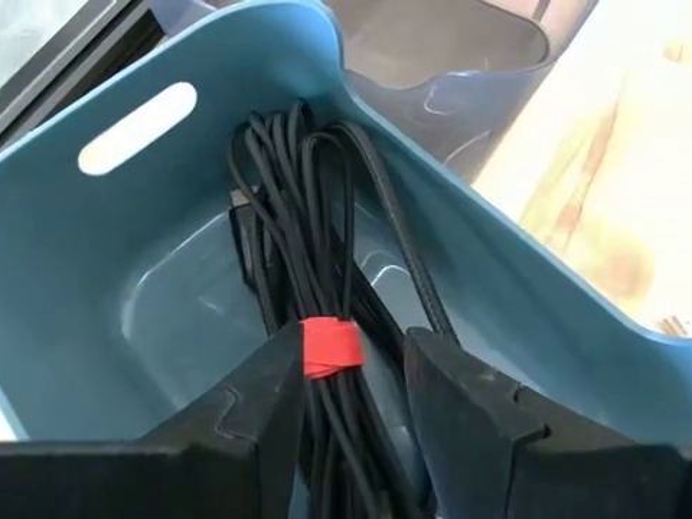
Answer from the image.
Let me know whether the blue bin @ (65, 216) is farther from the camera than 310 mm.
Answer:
No
